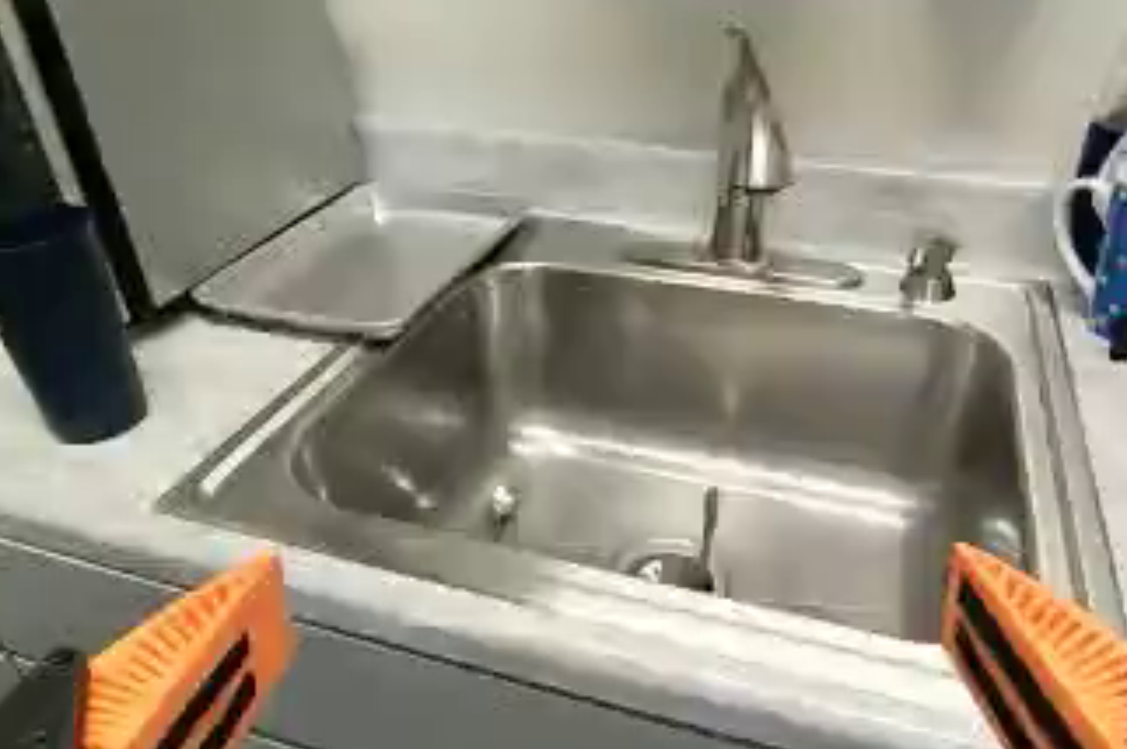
Once the photo is flipped left to right, which side of the frame holds the microwave located at (183,89), right or left?
right
Taking x to grow rightward, would the offset dx = x_centre - x_object for the cup be positive or negative?
positive
